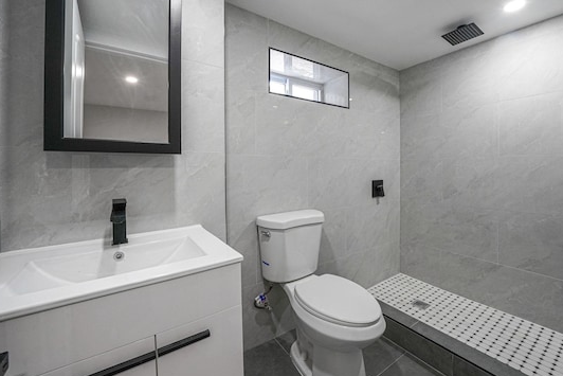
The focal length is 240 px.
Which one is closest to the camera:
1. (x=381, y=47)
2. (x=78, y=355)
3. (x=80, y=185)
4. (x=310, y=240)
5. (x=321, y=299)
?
(x=78, y=355)

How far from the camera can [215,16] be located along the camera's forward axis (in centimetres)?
122

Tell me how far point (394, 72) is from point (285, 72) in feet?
4.28

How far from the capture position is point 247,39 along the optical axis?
151 centimetres

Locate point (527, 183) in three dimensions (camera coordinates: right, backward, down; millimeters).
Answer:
(1737, -1587, -31)

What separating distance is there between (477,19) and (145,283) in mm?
2333

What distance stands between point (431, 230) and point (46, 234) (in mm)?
2548

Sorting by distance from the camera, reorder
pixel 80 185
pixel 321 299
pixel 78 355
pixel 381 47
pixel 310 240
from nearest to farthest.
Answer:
pixel 78 355, pixel 80 185, pixel 321 299, pixel 310 240, pixel 381 47

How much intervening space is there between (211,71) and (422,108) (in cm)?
192

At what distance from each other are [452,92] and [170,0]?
83.8 inches

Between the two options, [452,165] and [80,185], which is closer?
[80,185]

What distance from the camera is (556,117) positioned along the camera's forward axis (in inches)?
56.7

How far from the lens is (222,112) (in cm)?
127

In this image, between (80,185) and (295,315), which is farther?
(295,315)

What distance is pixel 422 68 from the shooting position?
2.13 metres

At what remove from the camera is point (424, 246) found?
2212 millimetres

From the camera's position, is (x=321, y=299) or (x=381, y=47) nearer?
(x=321, y=299)

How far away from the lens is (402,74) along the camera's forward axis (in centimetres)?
230

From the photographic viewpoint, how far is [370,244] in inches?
86.0

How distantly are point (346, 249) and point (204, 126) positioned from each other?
1.48 m

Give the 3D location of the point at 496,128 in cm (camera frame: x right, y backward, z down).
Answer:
(164, -170, -45)

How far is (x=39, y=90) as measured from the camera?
937 millimetres

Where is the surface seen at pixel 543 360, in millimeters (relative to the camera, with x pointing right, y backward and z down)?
(1467, -1305, 959)
